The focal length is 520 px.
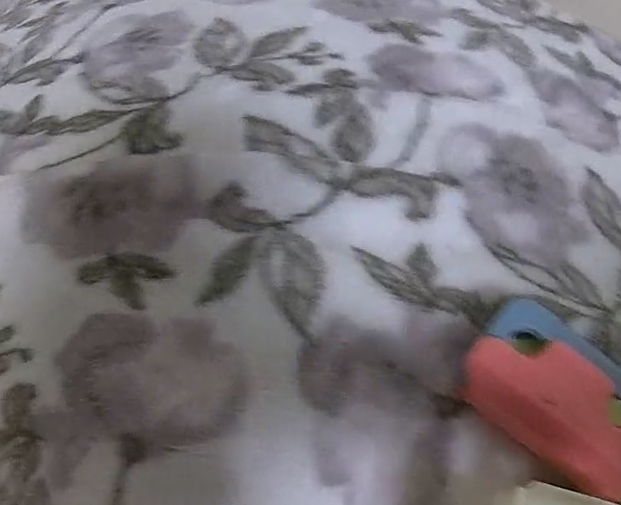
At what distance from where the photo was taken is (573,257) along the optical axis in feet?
0.612

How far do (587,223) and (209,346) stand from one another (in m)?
0.157

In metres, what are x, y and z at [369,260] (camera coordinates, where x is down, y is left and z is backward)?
(0.003, -0.021, -0.181)

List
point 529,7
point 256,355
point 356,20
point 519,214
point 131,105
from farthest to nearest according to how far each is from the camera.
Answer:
point 529,7 → point 356,20 → point 131,105 → point 519,214 → point 256,355

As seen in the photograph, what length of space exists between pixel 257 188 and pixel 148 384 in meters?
0.082

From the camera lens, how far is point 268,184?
0.655 feet

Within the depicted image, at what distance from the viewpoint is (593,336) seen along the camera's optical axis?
0.541 feet

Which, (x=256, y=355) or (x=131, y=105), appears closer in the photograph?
(x=256, y=355)

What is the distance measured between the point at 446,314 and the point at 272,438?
7.1 cm

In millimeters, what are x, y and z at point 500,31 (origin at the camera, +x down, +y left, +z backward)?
(-138, -102, -280)

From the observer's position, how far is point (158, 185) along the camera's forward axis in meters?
0.197

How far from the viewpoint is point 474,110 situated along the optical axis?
0.232 meters

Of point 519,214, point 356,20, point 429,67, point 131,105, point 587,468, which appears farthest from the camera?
point 356,20

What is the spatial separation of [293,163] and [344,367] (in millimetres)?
87

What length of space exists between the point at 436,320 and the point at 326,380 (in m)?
0.043

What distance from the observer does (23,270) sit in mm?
179

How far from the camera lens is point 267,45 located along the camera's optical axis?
256 mm

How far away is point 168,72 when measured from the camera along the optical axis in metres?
0.243

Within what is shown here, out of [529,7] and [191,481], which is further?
[529,7]

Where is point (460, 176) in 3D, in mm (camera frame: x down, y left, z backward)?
(-32, -60, -207)

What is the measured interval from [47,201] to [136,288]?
0.202 feet

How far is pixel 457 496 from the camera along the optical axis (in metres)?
0.136

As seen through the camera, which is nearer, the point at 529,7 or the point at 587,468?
the point at 587,468
